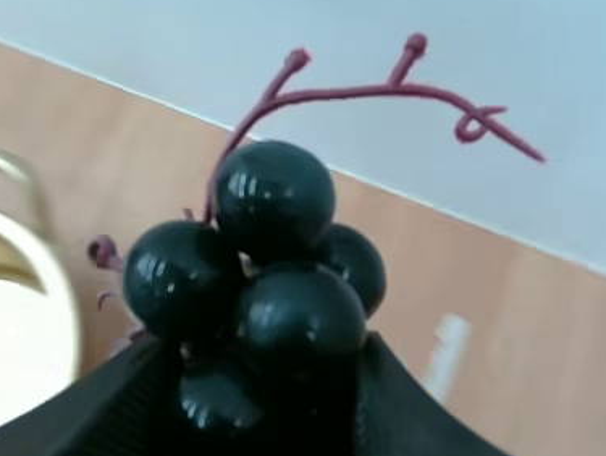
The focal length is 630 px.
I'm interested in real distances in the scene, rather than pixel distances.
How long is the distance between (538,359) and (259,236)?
28.4 cm

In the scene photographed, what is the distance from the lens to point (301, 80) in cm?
31.5

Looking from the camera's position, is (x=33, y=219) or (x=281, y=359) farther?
(x=33, y=219)

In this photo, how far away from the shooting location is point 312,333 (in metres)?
0.097

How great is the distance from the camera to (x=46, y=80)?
43.4cm

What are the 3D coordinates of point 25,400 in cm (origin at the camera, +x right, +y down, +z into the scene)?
(-12.3, 7.6, 28.7)

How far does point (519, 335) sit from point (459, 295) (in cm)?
3.9

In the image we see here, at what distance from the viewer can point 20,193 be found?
0.401 m

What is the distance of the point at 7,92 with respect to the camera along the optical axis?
16.98 inches

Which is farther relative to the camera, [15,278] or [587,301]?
[587,301]

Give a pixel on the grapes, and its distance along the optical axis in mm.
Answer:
(273, 215), 105 mm

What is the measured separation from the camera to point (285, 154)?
0.353 ft

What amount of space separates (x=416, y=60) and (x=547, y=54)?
0.056 meters

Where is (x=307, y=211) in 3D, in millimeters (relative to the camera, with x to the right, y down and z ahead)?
(1, -3, 107)

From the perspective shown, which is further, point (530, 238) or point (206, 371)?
point (530, 238)

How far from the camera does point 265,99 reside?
33.3 cm

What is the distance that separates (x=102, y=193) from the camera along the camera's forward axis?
1.309 ft

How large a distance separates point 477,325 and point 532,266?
0.163ft
